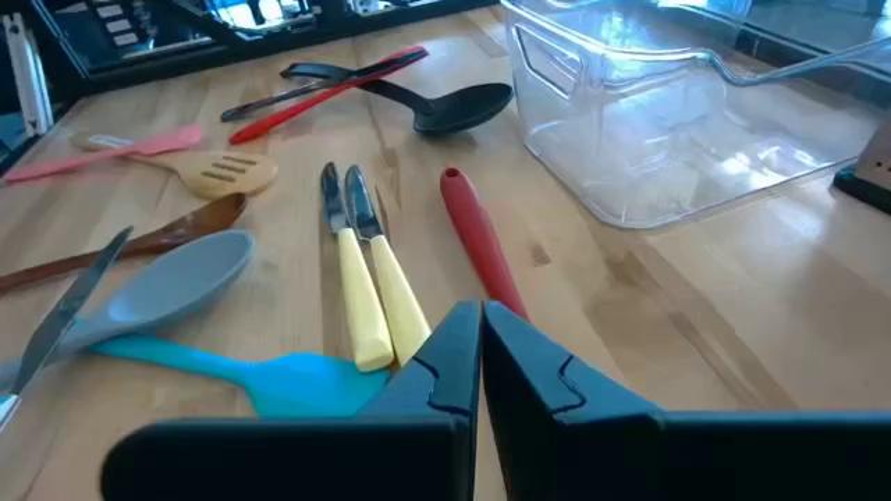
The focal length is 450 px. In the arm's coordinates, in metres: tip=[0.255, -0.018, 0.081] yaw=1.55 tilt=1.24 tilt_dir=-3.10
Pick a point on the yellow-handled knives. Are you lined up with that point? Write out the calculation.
Yellow-handled knives: pixel (361, 299)
Going straight down, the gripper lands at: (520, 487)
Offset right in the image: about -0.072 m
Offset up in the image: about 0.096 m
Image right, in the arm's axes = (cos(yaw), sin(yaw)) = (cos(1.55), sin(1.55)) = (0.021, 1.000)
Image up, in the arm's axes = (-sin(yaw), cos(yaw)) = (-1.000, 0.021)
Move = offset right * image right + offset up * image up = -0.072 * (0.021, 1.000) + 0.096 * (-1.000, 0.021) = (-0.098, -0.070) m
Goal = tip + move = (0.255, -0.018) + (-0.098, -0.070) = (0.157, -0.088) m
Length of the move = sqrt((-0.098)^2 + (-0.070)^2) = 0.120 m
Lined up (within 0.02 m)? 0.120 >= 0.02, so no
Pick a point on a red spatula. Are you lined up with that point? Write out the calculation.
Red spatula: pixel (479, 244)
Going straight down, the gripper lands at: (520, 487)
Offset right in the image: about -0.007 m
Offset up in the image: about 0.133 m
Image right, in the arm's axes = (cos(yaw), sin(yaw)) = (cos(1.55), sin(1.55)) = (0.021, 1.000)
Image up, in the arm's axes = (-sin(yaw), cos(yaw)) = (-1.000, 0.021)
Move = offset right * image right + offset up * image up = -0.007 * (0.021, 1.000) + 0.133 * (-1.000, 0.021) = (-0.133, -0.004) m
Goal = tip + move = (0.255, -0.018) + (-0.133, -0.004) = (0.122, -0.022) m
Length of the move = sqrt((-0.133)^2 + (-0.004)^2) = 0.133 m
Lined up (within 0.02 m)? 0.133 >= 0.02, so no
